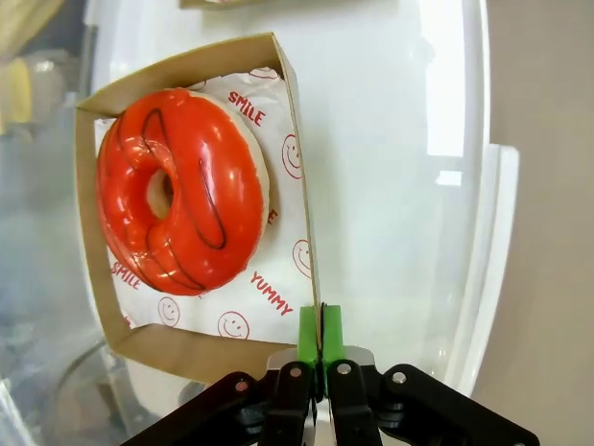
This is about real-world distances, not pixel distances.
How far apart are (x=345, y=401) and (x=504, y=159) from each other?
0.431ft

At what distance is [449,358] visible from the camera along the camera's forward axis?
17.9cm

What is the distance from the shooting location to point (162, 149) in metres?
0.149

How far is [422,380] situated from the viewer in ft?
0.307

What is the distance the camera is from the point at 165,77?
0.162 m

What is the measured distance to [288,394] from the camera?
0.089 m

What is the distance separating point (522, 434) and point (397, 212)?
0.461 ft

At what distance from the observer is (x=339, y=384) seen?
0.307 feet

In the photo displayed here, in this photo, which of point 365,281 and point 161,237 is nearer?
point 161,237

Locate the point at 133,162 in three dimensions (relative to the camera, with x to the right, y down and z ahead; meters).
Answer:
(-0.081, -0.031, 0.159)

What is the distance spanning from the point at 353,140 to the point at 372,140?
0.036ft

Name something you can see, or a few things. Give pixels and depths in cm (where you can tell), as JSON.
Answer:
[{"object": "red donut", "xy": [180, 202], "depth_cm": 14.9}, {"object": "cardboard wall", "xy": [310, 231]}]

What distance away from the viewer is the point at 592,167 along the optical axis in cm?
15.0

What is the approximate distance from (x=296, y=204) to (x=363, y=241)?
0.056 metres

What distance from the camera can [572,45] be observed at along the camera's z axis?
0.139 m

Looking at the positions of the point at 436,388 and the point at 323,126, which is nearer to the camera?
the point at 436,388

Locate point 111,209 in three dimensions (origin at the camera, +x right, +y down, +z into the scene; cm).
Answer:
(-9.8, -0.8, 16.5)
